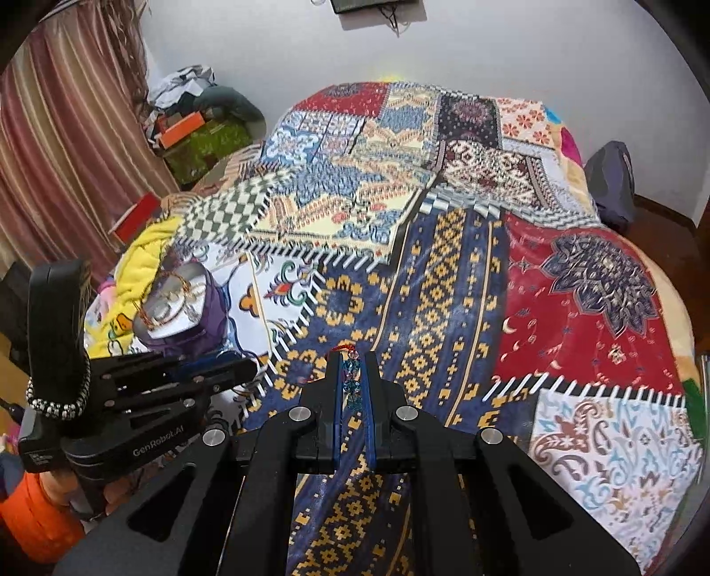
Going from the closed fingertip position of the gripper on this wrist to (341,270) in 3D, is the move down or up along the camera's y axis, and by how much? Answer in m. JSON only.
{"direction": "up", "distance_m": 0.056}

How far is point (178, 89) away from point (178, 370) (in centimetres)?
174.5

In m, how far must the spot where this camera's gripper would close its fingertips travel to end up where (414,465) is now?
0.07

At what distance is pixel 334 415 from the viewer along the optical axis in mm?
80

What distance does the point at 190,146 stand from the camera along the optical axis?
1226 mm

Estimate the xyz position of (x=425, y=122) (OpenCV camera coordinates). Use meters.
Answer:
(0.172, -0.374, 0.495)

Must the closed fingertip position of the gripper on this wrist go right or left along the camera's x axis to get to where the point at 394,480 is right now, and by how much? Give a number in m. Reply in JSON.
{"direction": "right", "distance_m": 0.025}

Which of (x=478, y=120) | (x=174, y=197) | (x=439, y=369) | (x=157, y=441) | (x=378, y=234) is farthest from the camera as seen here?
(x=174, y=197)

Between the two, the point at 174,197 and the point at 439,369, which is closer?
the point at 439,369

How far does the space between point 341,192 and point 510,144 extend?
1.399 feet

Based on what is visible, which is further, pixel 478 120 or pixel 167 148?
pixel 167 148

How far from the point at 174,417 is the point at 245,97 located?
6.090ft

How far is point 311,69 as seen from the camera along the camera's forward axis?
3.580ft

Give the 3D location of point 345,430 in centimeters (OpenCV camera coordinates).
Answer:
(-0.1, 8.6, 15.7)

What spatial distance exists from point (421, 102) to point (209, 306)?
0.64m

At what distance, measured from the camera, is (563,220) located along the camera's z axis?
0.24m

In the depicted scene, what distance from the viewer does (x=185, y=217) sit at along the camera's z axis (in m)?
0.43

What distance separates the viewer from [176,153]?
127.6cm

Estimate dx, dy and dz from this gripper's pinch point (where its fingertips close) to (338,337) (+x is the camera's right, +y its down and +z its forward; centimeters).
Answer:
(-0.7, -0.3, 7.6)

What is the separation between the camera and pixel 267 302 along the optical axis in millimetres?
237

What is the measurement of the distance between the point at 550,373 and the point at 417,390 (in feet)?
0.28

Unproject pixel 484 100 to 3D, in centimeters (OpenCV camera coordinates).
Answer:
(34.7, -48.6, 49.8)

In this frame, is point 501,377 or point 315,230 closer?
point 501,377

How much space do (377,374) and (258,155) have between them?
1.983 feet

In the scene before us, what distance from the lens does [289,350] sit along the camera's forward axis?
20.0 centimetres

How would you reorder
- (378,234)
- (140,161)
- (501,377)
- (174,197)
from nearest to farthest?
(501,377)
(378,234)
(174,197)
(140,161)

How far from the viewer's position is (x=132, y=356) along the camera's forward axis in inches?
6.41
